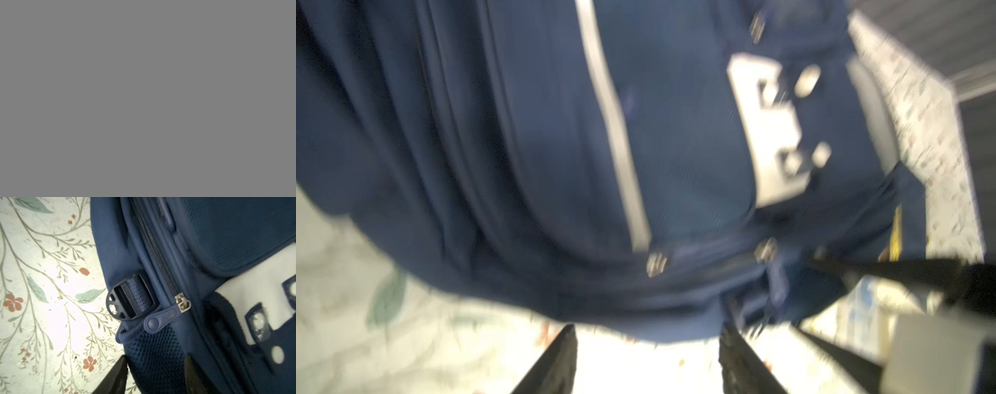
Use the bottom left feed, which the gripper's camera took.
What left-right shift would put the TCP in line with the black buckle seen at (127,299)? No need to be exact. Left by 2 cm
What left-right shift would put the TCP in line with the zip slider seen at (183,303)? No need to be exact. Right by 2 cm
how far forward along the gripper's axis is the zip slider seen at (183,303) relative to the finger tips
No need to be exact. Approximately 2 cm
